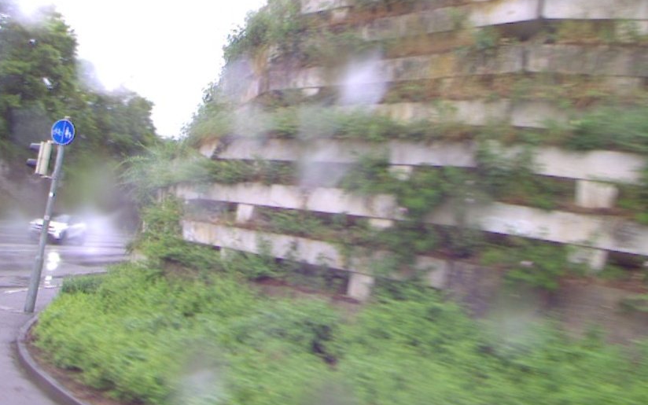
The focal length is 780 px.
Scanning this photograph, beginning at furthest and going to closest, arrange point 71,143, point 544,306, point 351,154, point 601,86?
point 71,143 → point 351,154 → point 601,86 → point 544,306

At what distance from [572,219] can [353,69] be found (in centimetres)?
386

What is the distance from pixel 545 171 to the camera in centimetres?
732

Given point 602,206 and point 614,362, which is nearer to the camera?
point 614,362

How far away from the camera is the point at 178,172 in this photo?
12.1 metres

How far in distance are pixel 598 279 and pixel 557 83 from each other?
222cm

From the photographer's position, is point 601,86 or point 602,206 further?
point 601,86

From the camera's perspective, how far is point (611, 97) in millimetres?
7491

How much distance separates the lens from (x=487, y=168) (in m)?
7.44

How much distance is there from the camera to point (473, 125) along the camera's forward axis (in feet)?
26.0

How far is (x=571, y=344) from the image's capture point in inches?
251

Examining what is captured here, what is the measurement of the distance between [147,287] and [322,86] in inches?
135

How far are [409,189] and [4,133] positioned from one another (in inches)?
1760

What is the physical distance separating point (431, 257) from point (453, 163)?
1.02 m

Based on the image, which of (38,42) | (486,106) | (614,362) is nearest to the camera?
(614,362)

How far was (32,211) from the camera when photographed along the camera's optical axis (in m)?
50.1

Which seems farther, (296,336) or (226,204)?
(226,204)

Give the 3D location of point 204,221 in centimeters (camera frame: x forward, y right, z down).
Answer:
(1032, -161, 25)

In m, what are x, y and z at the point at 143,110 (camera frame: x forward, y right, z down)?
(68.72, -16.16, -7.89)

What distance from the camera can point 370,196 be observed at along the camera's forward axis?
27.1 feet

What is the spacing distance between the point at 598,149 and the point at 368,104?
9.70 ft

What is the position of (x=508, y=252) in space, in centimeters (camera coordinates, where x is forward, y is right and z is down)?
(734, 171, 45)

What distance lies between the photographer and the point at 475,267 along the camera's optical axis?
7.20 meters
